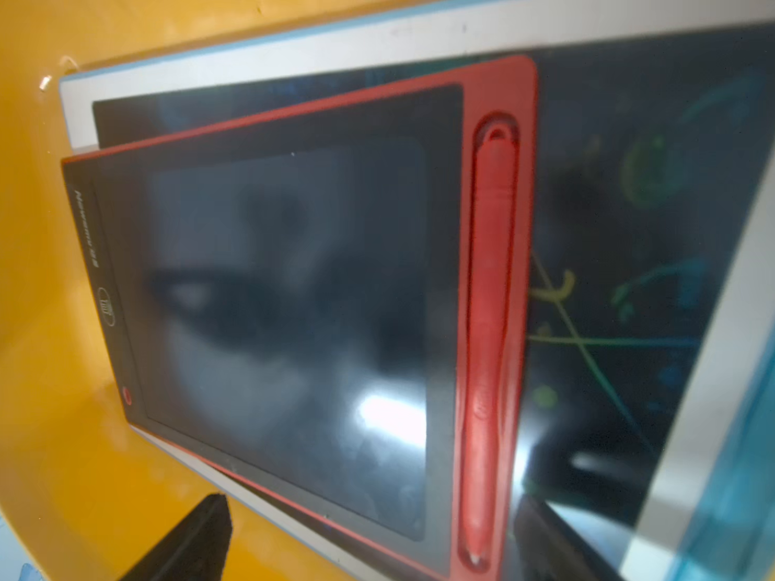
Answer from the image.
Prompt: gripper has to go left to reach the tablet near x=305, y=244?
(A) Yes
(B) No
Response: A

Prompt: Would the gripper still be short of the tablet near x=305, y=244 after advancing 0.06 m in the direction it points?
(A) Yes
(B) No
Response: B

